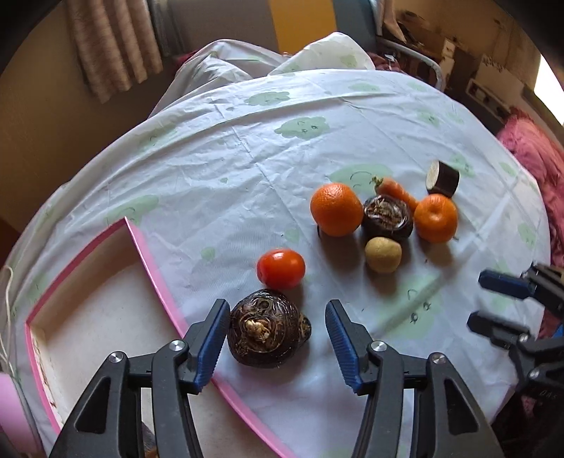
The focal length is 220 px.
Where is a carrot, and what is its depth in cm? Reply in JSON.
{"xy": [394, 190], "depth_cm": 15.8}
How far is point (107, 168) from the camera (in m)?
0.205
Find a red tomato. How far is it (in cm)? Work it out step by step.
Position in the image: (281, 268)
Endpoints: (257, 274), (305, 264)
Apparent size = √((305 − 257)² + (274 − 264)²) = 49 px
Actual size ≈ 3.0 cm
Distance = focal length × actual size ÷ apparent size = 220 × 3.0 ÷ 49 = 13.5 cm
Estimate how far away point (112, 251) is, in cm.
14.3
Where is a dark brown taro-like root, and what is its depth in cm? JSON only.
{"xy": [268, 332], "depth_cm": 10.7}
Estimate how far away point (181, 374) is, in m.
0.063
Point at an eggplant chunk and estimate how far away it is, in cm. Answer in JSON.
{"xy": [443, 179], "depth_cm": 15.3}
